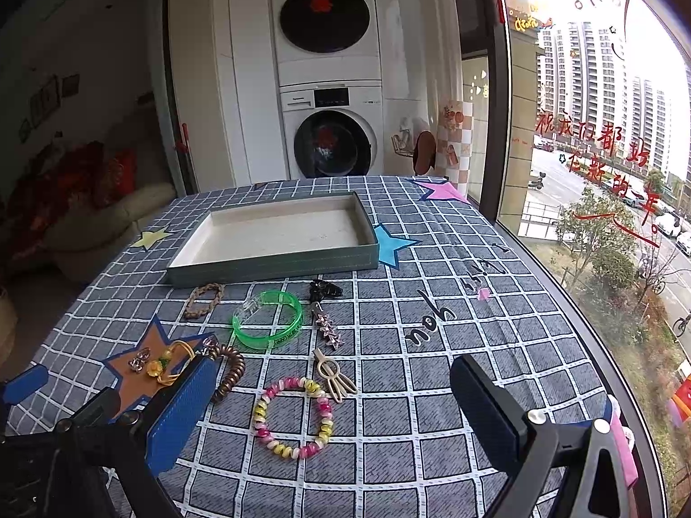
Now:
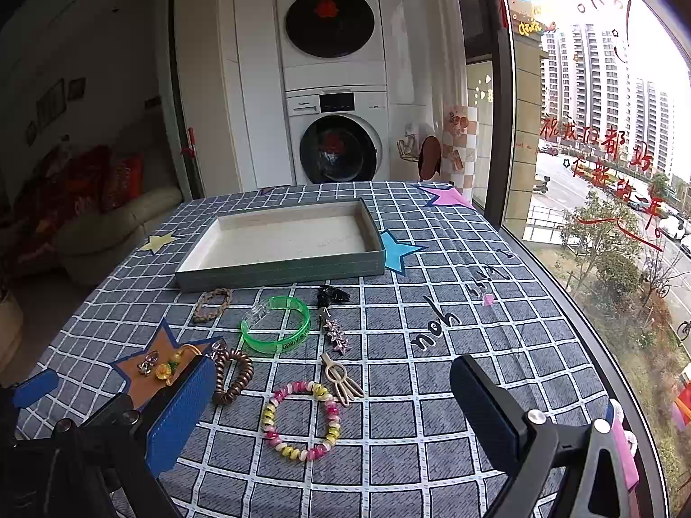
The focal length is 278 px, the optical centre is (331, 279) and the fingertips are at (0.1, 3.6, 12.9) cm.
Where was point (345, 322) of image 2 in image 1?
[338, 316]
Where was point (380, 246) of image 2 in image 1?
[373, 240]
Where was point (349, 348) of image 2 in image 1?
[342, 343]
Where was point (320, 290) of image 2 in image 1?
[313, 284]
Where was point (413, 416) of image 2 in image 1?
[407, 412]
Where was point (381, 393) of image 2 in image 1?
[375, 389]
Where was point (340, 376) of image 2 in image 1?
[333, 372]
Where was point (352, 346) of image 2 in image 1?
[345, 341]
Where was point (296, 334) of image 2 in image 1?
[288, 329]
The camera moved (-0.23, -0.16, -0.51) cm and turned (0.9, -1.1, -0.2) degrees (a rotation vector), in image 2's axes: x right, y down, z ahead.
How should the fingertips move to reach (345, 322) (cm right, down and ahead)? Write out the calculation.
In image 1: (338, 316)
Lens distortion: small
Without the rotation = (338, 316) rotated by (-0.9, 1.1, 0.2) degrees = (343, 321)
Shift in x = 343 - 345 = -2 px, too small to triangulate
Estimated depth ≈ 29.5 cm
Right of the camera = (x - centre x) × depth / focal length = (345 - 331) × 29.5 / 278 = 1.5 cm
Down from the camera = (y - centre y) × depth / focal length = (322 - 279) × 29.5 / 278 = 4.6 cm
From the fingertips = (right, down, depth) - fingertips = (1.5, 4.6, 29.5) - (0.1, 3.6, 12.9) = (1.4, 1.0, 16.6) cm
Between the fingers? no
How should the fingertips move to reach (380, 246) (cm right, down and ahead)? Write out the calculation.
In image 1: (373, 240)
Lens distortion: small
Without the rotation = (373, 240) rotated by (-0.9, 1.1, 0.2) degrees = (379, 244)
Shift in y = 244 - 246 = -2 px, too small to triangulate
Estimated depth ≈ 36.9 cm
Right of the camera = (x - centre x) × depth / focal length = (380 - 331) × 36.9 / 278 = 6.5 cm
Down from the camera = (y - centre y) × depth / focal length = (246 - 279) × 36.9 / 278 = -4.4 cm
From the fingertips = (right, down, depth) - fingertips = (6.5, -4.4, 36.9) - (0.1, 3.6, 12.9) = (6.4, -8.0, 24.0) cm
Between the fingers? no
